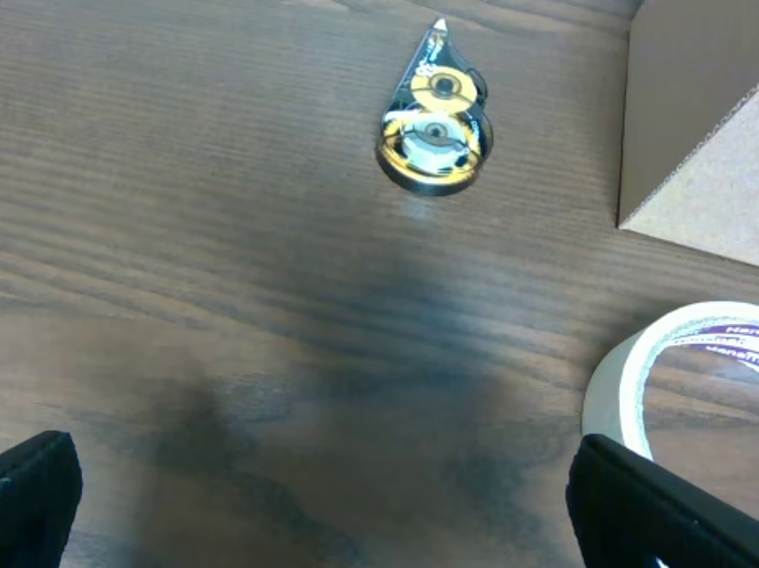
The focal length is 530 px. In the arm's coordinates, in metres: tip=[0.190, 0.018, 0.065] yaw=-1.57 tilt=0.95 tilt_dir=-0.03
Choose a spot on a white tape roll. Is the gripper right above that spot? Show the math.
White tape roll: at (745, 331)
Spot straight below the gripper: (306, 501)
Offset right in the picture ≈ 0.144 m
Offset up in the picture ≈ 0.051 m
Picture right, in the arm's axes = (cos(yaw), sin(yaw)) = (cos(-1.57), sin(-1.57)) = (0.001, -1.000)
Picture up, in the arm's axes = (-sin(yaw), cos(yaw)) = (1.000, 0.001)
Move = offset right × picture right + offset up × picture up = 0.144 × (0.001, -1.000) + 0.051 × (1.000, 0.001) = (0.051, -0.144) m
Goal = tip + move = (0.190, 0.018) + (0.051, -0.144) = (0.241, -0.126) m
Length of the move = √(0.051² + (-0.144)²) = 0.153 m
Lined up (within 0.02 m)? 0.153 ≥ 0.02, so no
